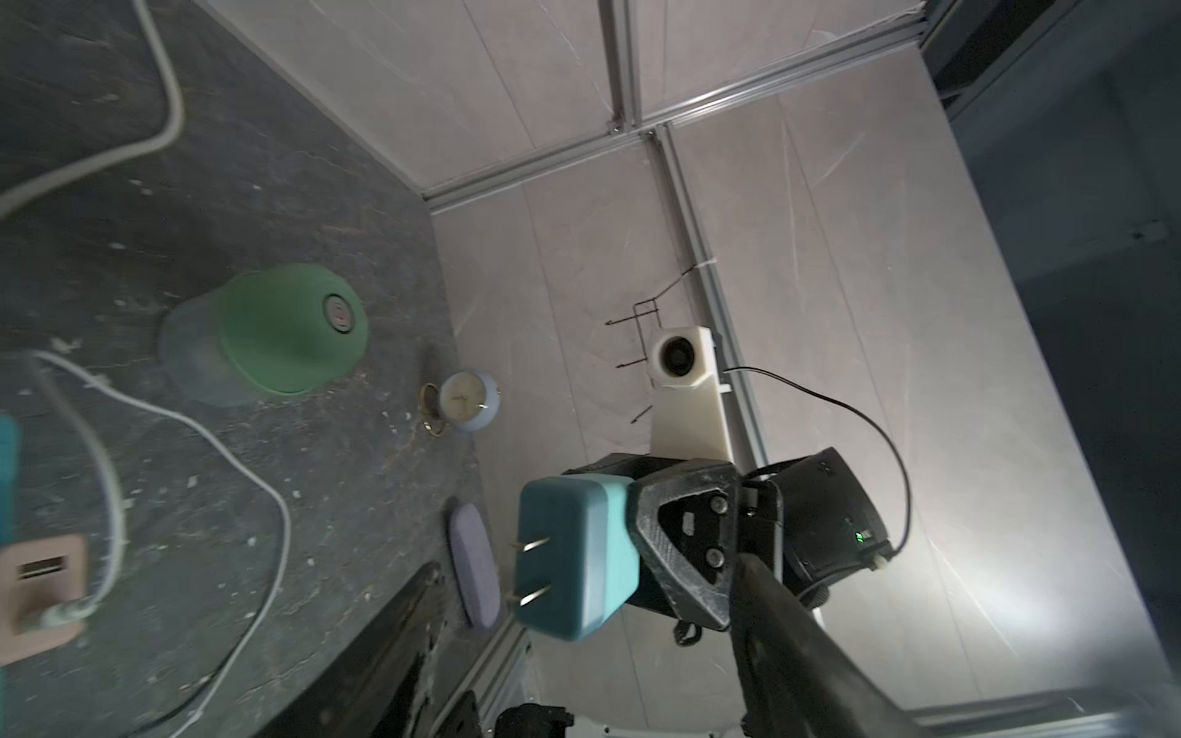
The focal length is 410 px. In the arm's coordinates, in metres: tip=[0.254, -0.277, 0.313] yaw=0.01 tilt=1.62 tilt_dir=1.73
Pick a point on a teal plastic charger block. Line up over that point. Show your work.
Teal plastic charger block: pixel (576, 505)
Spot straight below the gripper: left of the image
Error right in the image ≈ -0.002 m
Error up in the image ≈ 0.026 m
Image right, in the arm's axes = (cos(yaw), sin(yaw)) = (cos(0.01), sin(0.01)) = (1.000, 0.010)
Image up, in the arm's axes = (-sin(yaw), cos(yaw)) = (-0.010, 1.000)
Move = error right × image right + error up × image up = -0.002 × (1.000, 0.010) + 0.026 × (-0.010, 1.000) = (-0.002, 0.026) m
Target = tip + move = (0.254, -0.277) + (-0.002, 0.026) = (0.252, -0.251) m
Length of the move = √((-0.002)² + 0.026²) = 0.026 m
Lined up before moving (within 0.02 m)? 0.026 ≥ 0.02, so no
